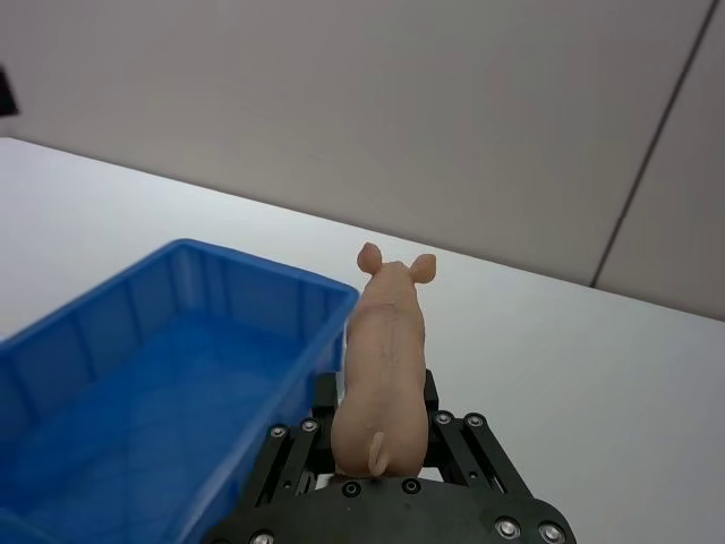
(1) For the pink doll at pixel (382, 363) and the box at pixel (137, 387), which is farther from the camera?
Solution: the box
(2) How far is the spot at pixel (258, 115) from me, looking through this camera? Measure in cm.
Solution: approx. 59.3 cm
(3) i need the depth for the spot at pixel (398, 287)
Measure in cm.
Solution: approx. 16.7 cm
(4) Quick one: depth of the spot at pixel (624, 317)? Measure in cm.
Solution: approx. 47.6 cm
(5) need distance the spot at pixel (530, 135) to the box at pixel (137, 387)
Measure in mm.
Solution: approx. 447 mm
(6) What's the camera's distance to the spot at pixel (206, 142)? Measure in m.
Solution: approx. 0.646 m
